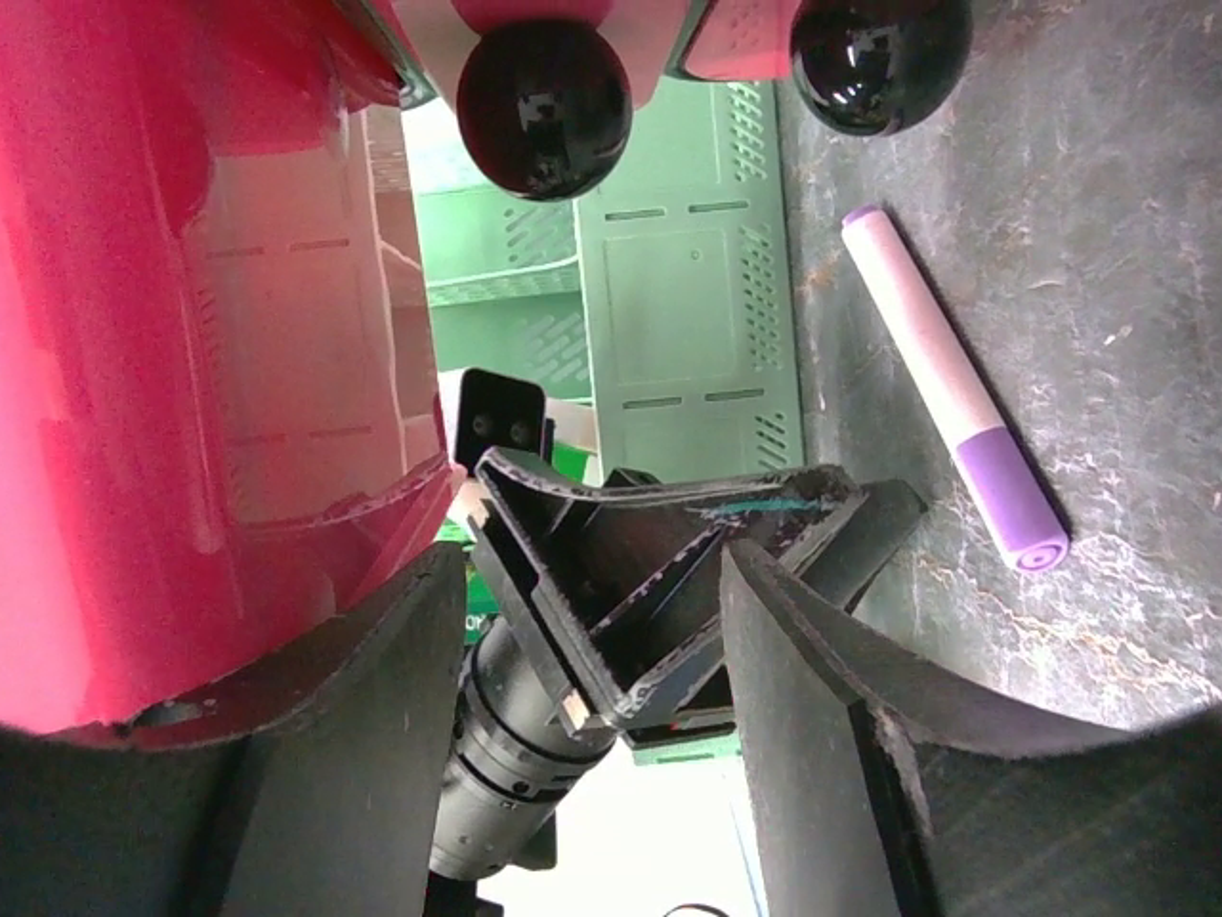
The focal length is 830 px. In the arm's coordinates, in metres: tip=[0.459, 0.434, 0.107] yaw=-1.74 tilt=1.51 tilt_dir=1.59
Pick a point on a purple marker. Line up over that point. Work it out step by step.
Purple marker: at (1030, 535)
Where the gripper would land: (1094, 522)
Offset right in the picture ≈ -0.001 m
Offset up in the picture ≈ -0.009 m
Picture right, in the arm's axes = (cos(yaw), sin(yaw)) = (cos(-1.74), sin(-1.74)) = (-0.168, -0.986)
Picture up, in the arm's axes = (-sin(yaw), cos(yaw)) = (0.986, -0.168)
Move = offset right × picture right + offset up × picture up = -0.001 × (-0.168, -0.986) + (-0.009) × (0.986, -0.168) = (-0.009, 0.002) m
Target = tip + move = (0.459, 0.434) + (-0.009, 0.002) = (0.450, 0.436) m
Length of the move = √((-0.009)² + 0.002²) = 0.009 m
Already lined up (within 0.02 m)? 0.009 < 0.02, so yes
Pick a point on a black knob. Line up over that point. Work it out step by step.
Black knob: at (547, 106)
Where the gripper would land: (1094, 522)
Offset right in the picture ≈ -0.060 m
Offset up in the picture ≈ 0.048 m
Picture right, in the arm's axes = (cos(yaw), sin(yaw)) = (cos(-1.74), sin(-1.74)) = (-0.168, -0.986)
Picture up, in the arm's axes = (-sin(yaw), cos(yaw)) = (0.986, -0.168)
Move = offset right × picture right + offset up × picture up = -0.060 × (-0.168, -0.986) + 0.048 × (0.986, -0.168) = (0.057, 0.051) m
Target = tip + move = (0.459, 0.434) + (0.057, 0.051) = (0.516, 0.485) m
Length of the move = √(0.057² + 0.051²) = 0.076 m
Already lined up (within 0.02 m)? 0.076 ≥ 0.02, so no
